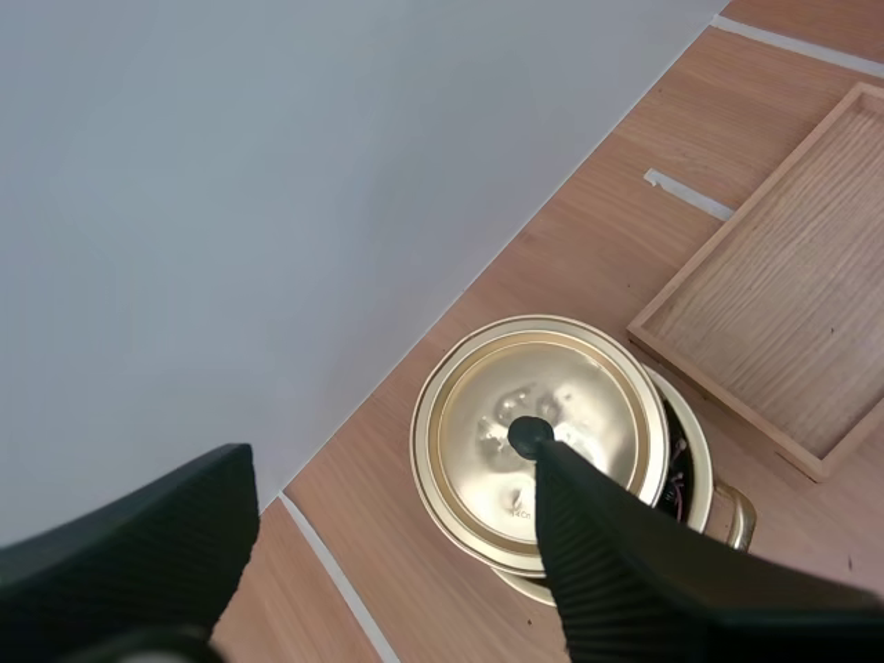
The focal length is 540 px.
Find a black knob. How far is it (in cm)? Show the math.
Position in the image: (522, 442)
Edges: (515, 448), (544, 420)
Apparent size = √((544 - 515)² + (448 - 420)²) = 40 px
Actual size ≈ 2.6 cm
Distance = focal length × actual size / apparent size = 540 × 2.6 / 40 = 35.1 cm
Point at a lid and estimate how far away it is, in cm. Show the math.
Position in the image: (554, 369)
Edges: (425, 506), (641, 369)
Apparent size = √((641 - 425)² + (506 - 369)²) = 256 px
Actual size ≈ 17.1 cm
Distance = focal length × actual size / apparent size = 540 × 17.1 / 256 = 36.1 cm
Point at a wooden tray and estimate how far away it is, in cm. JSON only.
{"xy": [768, 321], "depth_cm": 39.2}
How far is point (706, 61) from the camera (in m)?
0.498
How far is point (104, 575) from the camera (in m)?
0.069
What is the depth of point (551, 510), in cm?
10.1
